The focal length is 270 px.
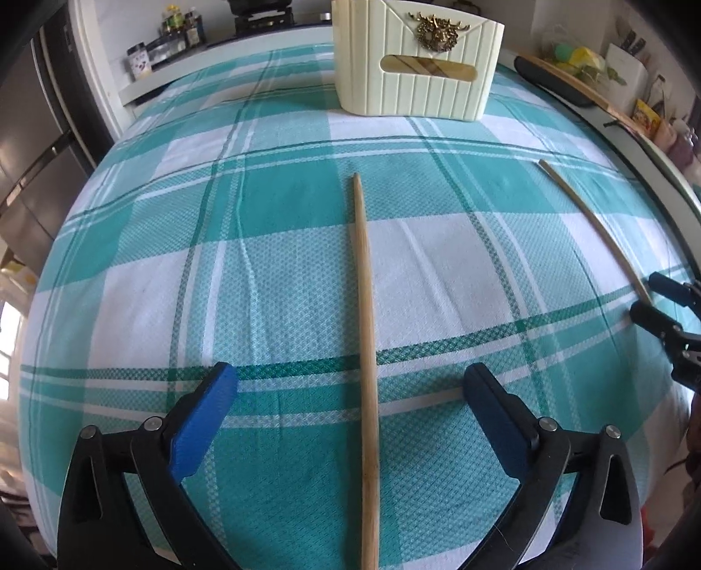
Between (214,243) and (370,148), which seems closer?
(214,243)

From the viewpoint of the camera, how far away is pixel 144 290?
13.1 centimetres

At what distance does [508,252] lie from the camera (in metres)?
0.141

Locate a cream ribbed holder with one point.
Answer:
[416,57]

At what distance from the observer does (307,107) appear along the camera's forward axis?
239 mm

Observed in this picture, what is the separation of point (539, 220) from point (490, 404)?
0.150 m

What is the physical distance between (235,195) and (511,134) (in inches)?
11.27

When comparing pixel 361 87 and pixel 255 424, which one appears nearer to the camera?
pixel 255 424

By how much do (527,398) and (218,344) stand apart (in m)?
0.149

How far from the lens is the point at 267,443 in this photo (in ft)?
0.311

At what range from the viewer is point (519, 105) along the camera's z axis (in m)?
0.284

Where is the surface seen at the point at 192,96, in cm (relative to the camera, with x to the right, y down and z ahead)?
(-26.8, -33.2, 31.6)

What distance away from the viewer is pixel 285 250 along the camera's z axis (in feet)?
0.468

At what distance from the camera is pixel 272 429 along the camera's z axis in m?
0.098

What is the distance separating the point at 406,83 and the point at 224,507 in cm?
32.3

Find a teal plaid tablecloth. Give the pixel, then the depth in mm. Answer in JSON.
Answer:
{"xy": [280, 272], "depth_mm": 136}

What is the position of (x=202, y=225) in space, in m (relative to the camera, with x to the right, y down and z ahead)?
(-0.096, -0.043, 0.155)

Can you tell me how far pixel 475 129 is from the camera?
0.221 m

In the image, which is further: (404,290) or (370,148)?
(370,148)
